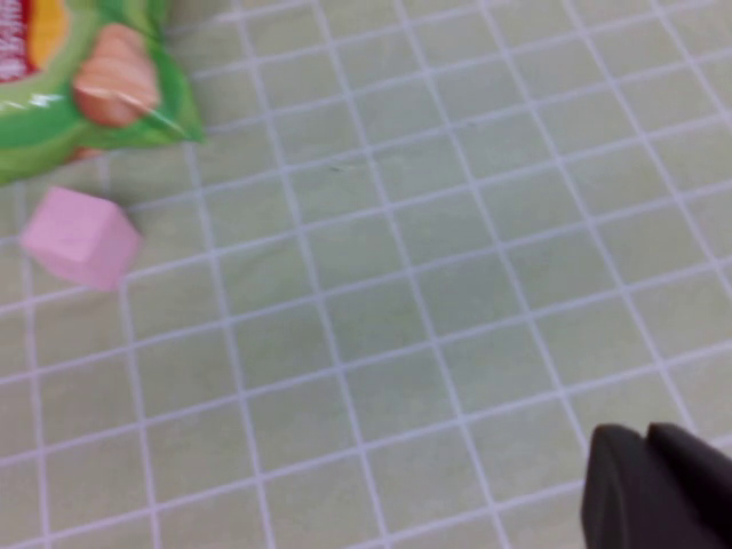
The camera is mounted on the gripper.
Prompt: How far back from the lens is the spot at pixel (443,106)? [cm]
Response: 40.5 centimeters

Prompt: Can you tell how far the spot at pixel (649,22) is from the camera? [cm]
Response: 42.6 centimeters

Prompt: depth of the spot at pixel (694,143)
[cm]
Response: 38.7 centimeters

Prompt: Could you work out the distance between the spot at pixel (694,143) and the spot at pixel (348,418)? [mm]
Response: 244 millimeters

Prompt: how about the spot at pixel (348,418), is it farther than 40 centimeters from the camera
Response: no

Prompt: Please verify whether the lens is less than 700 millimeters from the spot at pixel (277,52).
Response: yes

